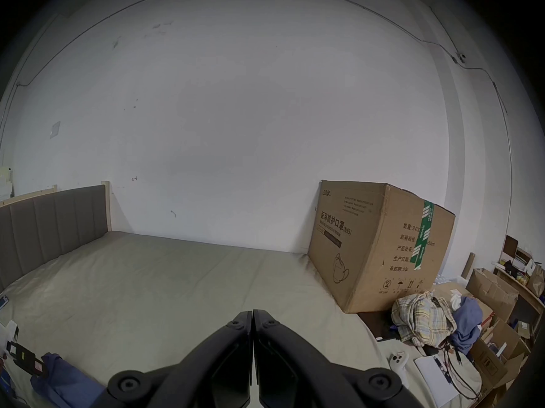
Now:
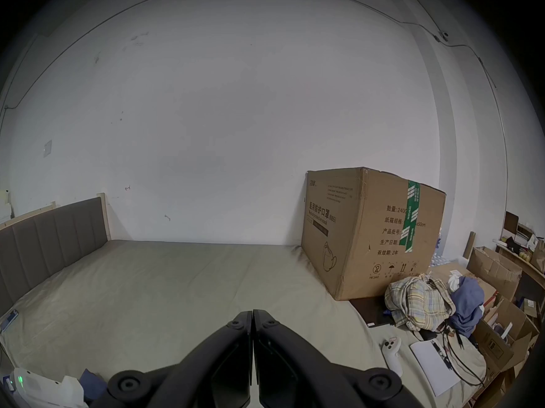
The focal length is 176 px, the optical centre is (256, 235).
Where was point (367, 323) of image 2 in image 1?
[375, 336]
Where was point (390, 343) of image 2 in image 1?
[398, 357]
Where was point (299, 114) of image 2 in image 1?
[318, 122]
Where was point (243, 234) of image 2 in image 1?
[250, 238]
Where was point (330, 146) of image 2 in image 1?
[346, 157]
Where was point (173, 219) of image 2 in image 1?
[179, 215]
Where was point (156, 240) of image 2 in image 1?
[158, 235]
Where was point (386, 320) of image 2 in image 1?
[392, 335]
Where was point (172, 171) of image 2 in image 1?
[183, 166]
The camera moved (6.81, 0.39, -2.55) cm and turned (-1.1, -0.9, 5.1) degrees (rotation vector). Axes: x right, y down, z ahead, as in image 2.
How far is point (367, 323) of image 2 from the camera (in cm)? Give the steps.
Match in image 1: (375, 336)
Lens distortion: too large to triangulate
Depth by eye ≈ 47.6 cm
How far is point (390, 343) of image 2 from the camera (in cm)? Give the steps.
Match in image 1: (398, 357)
Lens distortion: too large to triangulate
Depth by eye ≈ 34.7 cm
